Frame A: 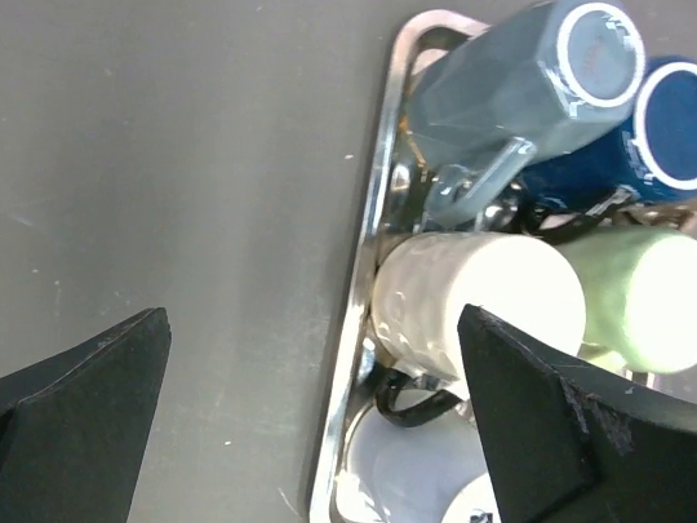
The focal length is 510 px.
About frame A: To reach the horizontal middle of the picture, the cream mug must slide left.
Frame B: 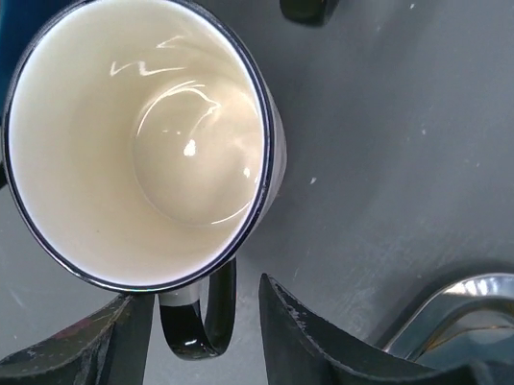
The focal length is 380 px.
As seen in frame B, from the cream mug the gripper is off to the right.
